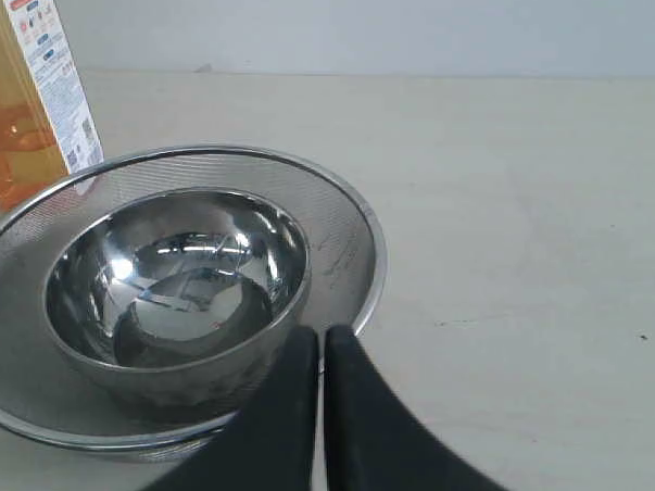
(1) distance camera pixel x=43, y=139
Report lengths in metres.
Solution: 0.329 meters
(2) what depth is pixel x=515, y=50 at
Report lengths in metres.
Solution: 0.603 meters
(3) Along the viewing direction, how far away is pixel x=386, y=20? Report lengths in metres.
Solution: 0.600 meters
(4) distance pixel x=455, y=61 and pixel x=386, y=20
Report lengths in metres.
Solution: 0.095 meters
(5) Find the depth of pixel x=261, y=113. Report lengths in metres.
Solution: 0.582 meters
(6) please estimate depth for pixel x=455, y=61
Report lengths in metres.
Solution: 0.621 meters
